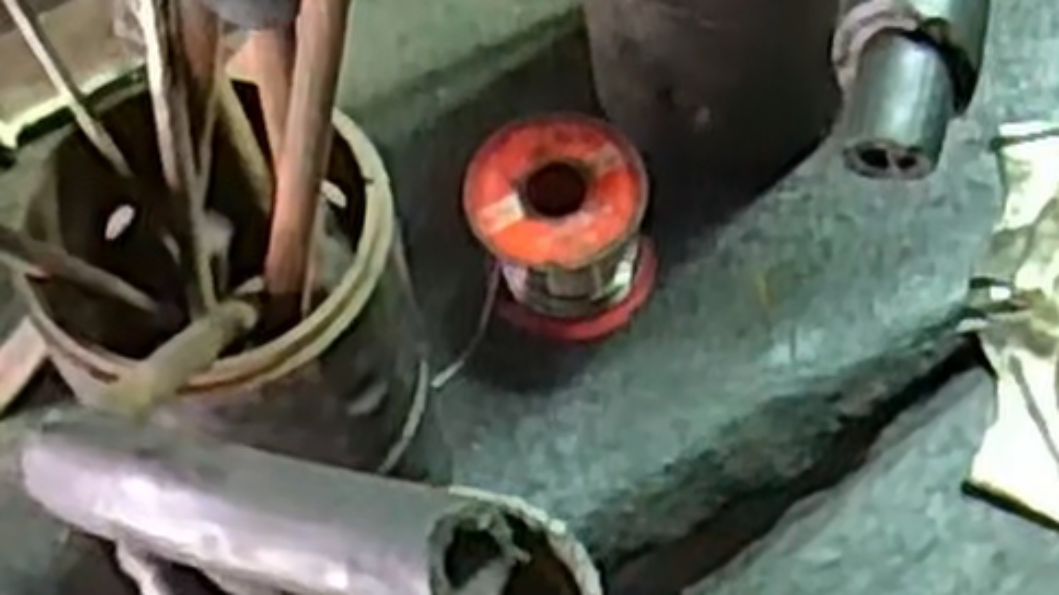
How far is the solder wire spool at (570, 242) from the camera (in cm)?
54.9
